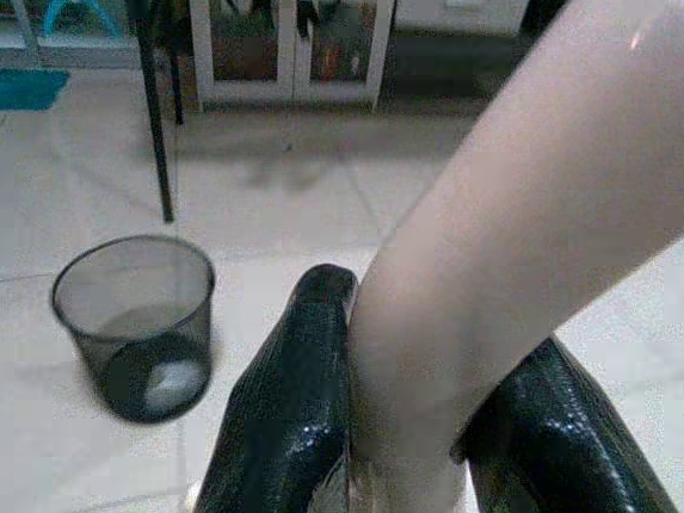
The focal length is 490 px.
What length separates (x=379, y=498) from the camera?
3.10 inches

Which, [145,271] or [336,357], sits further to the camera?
[145,271]

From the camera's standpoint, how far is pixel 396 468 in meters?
0.073

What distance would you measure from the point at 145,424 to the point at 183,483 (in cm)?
12.8

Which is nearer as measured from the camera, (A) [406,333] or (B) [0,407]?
(A) [406,333]

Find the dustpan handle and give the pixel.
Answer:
(513,235)

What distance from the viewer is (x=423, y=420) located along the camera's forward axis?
66 millimetres

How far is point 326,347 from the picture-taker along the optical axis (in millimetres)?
59

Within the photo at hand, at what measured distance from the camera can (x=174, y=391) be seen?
827mm

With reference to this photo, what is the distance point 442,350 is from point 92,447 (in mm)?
910

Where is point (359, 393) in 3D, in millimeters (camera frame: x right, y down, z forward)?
(2, 19, 68)

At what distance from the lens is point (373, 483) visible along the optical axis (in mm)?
77

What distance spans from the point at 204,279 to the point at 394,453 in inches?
31.09

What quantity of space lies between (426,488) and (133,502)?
82.8cm

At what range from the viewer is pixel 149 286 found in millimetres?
895

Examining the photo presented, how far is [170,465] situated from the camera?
0.799 m

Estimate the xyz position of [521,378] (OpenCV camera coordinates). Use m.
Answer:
(0.021, 0.014, 0.057)
